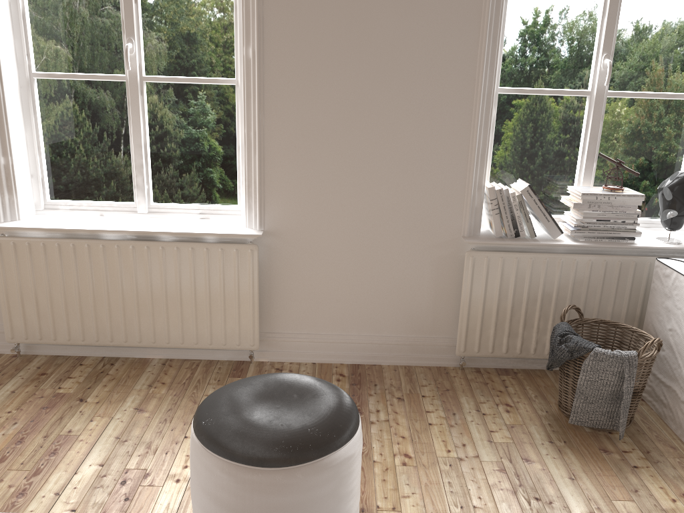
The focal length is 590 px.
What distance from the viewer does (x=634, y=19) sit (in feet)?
8.84

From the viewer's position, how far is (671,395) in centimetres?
248

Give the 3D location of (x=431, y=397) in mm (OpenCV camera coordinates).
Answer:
(403, 631, 2659)

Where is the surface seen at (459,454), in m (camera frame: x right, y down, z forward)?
(0.45, 0.75, 2.26)

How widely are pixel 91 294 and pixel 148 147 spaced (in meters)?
0.74

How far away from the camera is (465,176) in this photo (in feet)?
8.84

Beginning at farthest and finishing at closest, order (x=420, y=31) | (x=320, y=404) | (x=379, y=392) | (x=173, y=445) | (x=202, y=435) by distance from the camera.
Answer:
(x=379, y=392) > (x=420, y=31) > (x=173, y=445) > (x=320, y=404) > (x=202, y=435)

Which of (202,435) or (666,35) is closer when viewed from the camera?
(202,435)

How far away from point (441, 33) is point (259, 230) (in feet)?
3.86

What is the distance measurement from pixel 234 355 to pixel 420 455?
1113 millimetres

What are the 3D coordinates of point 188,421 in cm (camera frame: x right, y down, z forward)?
(-63, 67, 241)

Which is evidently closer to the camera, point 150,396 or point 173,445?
point 173,445

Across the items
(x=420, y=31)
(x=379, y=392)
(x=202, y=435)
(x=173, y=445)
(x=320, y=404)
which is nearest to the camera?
(x=202, y=435)

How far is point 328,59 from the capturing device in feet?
8.36

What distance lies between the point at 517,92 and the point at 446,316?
111cm

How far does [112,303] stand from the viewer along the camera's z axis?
2792 millimetres

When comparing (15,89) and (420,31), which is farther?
(15,89)

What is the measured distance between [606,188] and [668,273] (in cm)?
47

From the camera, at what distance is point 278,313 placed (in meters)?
2.89

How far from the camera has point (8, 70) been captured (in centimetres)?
265

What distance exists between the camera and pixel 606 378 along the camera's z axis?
2.33m

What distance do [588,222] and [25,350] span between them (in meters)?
2.77

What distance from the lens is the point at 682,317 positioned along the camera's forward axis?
2.41 m
